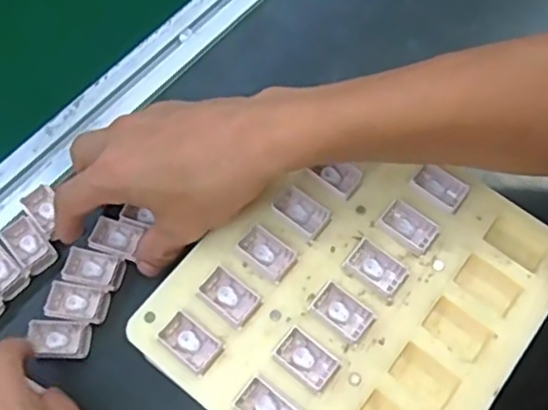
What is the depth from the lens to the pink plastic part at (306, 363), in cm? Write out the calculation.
Opposite edges: (282, 340), (330, 378)
Physical size across the line of sight ≈ 3.3 cm
Size in pixels = sqrt((330 - 282)^2 + (378 - 340)^2) = 61 px
Focal length ≈ 630 px
Distance from the camera = focal length * physical size / size in pixels = 630 * 3.3 / 61 = 34.1 cm
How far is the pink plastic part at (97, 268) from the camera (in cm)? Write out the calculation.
Opposite edges: (65, 262), (123, 277)
Physical size across the line of sight ≈ 3.8 cm
Size in pixels = sqrt((123 - 65)^2 + (277 - 262)^2) = 60 px
Distance from the camera = focal length * physical size / size in pixels = 630 * 3.8 / 60 = 39.9 cm
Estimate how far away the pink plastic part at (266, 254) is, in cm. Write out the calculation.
Opposite edges: (245, 235), (288, 270)
Physical size across the line of sight ≈ 3.2 cm
Size in pixels = sqrt((288 - 245)^2 + (270 - 235)^2) = 55 px
Distance from the camera = focal length * physical size / size in pixels = 630 * 3.2 / 55 = 36.7 cm
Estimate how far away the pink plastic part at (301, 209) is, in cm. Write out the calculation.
Opposite edges: (280, 192), (323, 227)
Physical size across the line of sight ≈ 3.3 cm
Size in pixels = sqrt((323 - 280)^2 + (227 - 192)^2) = 55 px
Distance from the camera = focal length * physical size / size in pixels = 630 * 3.3 / 55 = 37.8 cm
